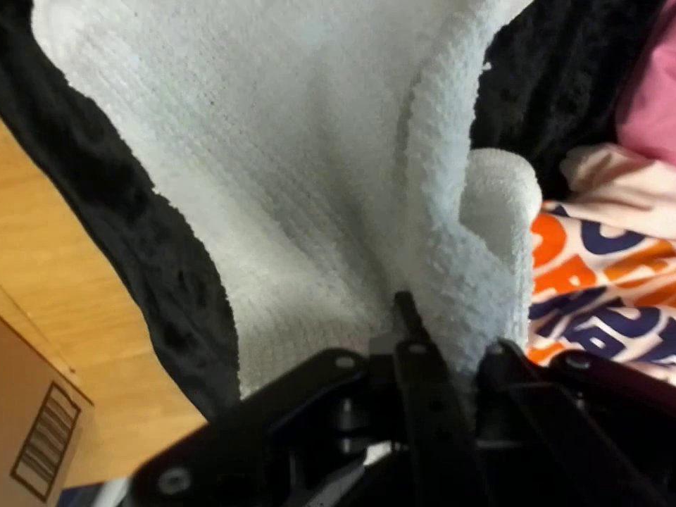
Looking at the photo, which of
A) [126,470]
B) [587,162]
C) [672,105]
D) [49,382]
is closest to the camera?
[672,105]

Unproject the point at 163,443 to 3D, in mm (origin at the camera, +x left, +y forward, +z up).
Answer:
(158, 462, -172)

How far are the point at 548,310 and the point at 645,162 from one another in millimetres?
89

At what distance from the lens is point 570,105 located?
0.949 feet

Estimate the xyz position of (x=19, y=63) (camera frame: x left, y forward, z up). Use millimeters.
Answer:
(160, 259, 96)

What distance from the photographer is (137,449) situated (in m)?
0.466

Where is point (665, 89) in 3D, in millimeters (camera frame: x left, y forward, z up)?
(-160, 255, 80)

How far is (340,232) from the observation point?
16.5 cm

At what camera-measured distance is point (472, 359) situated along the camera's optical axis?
12.6 centimetres

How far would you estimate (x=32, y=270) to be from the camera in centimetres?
33.9

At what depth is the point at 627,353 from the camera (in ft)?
0.865

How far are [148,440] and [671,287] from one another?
1.369 feet

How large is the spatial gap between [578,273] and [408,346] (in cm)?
17.0

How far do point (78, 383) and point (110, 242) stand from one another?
154 mm

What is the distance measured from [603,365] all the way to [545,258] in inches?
5.90

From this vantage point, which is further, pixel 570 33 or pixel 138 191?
pixel 138 191

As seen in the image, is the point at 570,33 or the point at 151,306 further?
the point at 151,306

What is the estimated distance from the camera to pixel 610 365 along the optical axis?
0.120 meters

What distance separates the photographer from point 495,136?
297mm

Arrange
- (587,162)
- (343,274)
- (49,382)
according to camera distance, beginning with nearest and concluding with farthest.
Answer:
(343,274), (587,162), (49,382)

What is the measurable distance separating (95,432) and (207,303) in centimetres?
19.5

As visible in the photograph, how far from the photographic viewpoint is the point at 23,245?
1.074 feet

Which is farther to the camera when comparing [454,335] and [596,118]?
[596,118]
